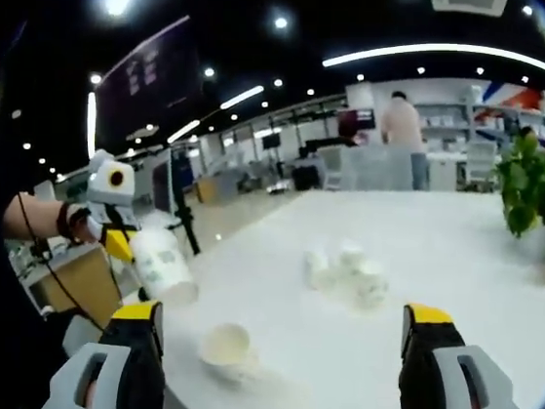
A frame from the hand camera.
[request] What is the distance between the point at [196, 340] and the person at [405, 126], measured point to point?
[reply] 2.50 metres
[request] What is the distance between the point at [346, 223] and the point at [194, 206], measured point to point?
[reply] 5.43 metres
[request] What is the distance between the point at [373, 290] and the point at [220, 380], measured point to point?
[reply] 0.30 metres
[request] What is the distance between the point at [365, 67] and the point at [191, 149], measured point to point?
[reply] 4.96 metres
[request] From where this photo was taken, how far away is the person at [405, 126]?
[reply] 1.85 metres
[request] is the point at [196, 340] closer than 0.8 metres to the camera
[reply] yes
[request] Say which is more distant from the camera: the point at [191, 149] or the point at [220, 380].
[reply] the point at [191, 149]
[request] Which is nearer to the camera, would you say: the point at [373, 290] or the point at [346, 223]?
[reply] the point at [373, 290]
